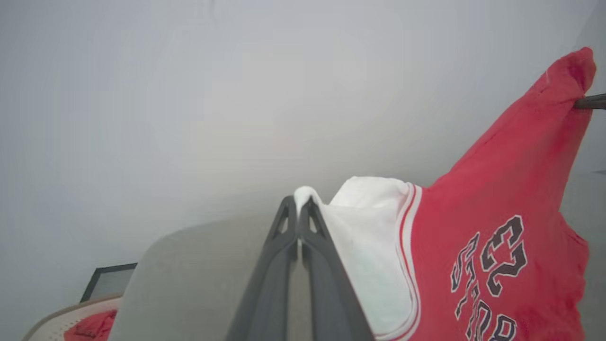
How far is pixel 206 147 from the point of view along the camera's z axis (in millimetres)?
523

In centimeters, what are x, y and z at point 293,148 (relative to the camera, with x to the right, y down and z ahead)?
(-2.2, -3.6, 55.4)

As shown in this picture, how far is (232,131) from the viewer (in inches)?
20.19

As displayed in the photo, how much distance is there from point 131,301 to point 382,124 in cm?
58.2

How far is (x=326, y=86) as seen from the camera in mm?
467

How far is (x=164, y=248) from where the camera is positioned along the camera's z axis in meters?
0.432

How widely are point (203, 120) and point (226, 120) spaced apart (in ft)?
0.151

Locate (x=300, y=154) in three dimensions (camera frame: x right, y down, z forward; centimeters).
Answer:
(-0.5, -2.2, 56.7)

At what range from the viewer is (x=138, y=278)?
388mm

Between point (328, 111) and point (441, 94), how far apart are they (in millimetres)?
250

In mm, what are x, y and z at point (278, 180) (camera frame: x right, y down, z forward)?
(-63, 44, 606)

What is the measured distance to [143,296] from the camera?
0.361m

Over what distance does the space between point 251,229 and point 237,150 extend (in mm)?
194

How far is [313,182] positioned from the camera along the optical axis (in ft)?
2.021

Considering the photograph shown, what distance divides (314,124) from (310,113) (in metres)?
0.028

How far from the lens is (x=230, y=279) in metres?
0.368

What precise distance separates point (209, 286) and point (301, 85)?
0.391 meters

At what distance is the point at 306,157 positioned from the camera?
0.572m
